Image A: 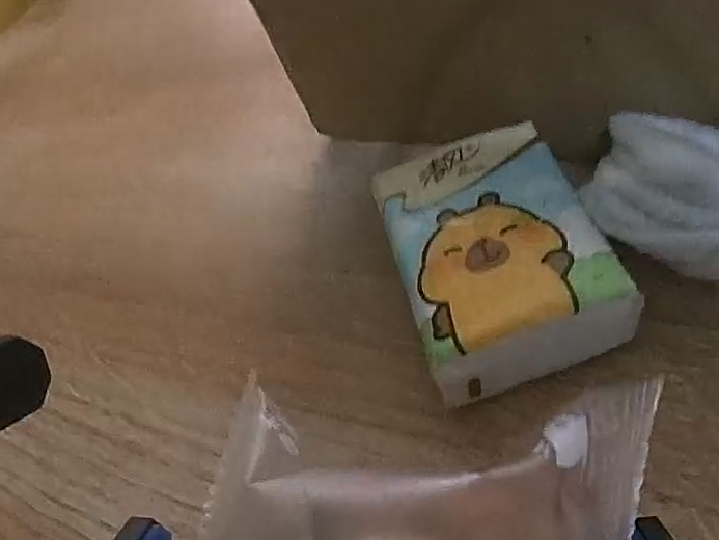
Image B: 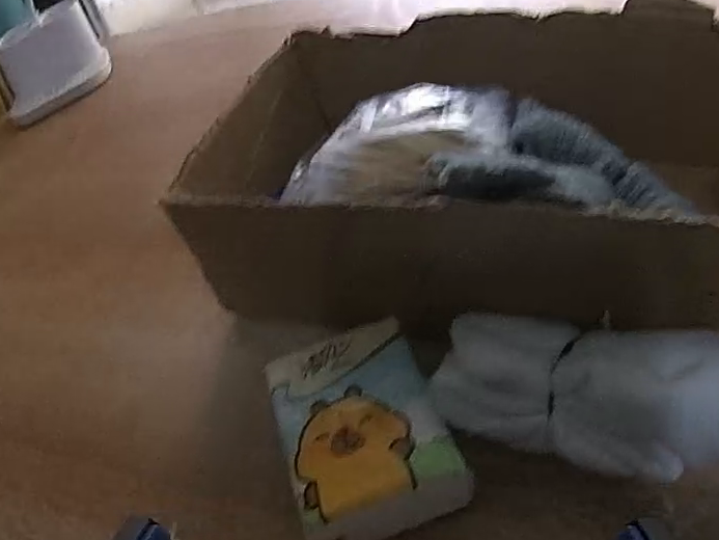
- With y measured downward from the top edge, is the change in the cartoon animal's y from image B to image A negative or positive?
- Negative
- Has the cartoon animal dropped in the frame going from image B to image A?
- No
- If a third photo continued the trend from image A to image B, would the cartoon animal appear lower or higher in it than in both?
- Lower
